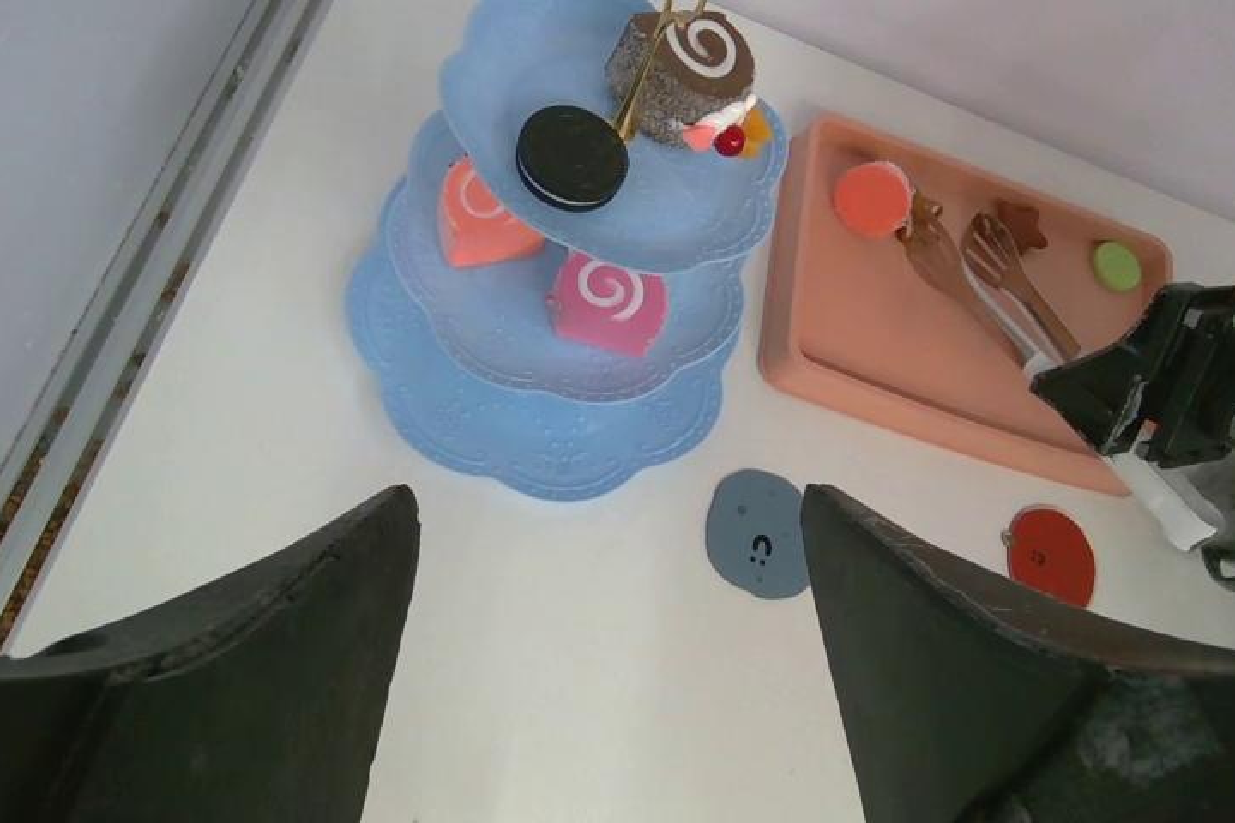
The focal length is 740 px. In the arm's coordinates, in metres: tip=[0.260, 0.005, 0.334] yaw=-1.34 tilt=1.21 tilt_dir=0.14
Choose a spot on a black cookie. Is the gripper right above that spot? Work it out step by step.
Black cookie: at (570, 146)
Where the gripper would land: (487, 604)
Error right in the picture ≈ 0.009 m
Error up in the picture ≈ 0.167 m
Picture right, in the arm's axes = (cos(yaw), sin(yaw)) = (cos(-1.34), sin(-1.34)) = (0.229, -0.973)
Picture up, in the arm's axes = (-sin(yaw), cos(yaw)) = (0.973, 0.229)
Move = error right × picture right + error up × picture up = 0.009 × (0.229, -0.973) + 0.167 × (0.973, 0.229) = (0.165, 0.029) m
Target = tip + move = (0.260, 0.005) + (0.165, 0.029) = (0.425, 0.034) m
Distance to move = √(0.165² + 0.029²) = 0.168 m
Lined up (within 0.02 m)? 0.168 ≥ 0.02, so no
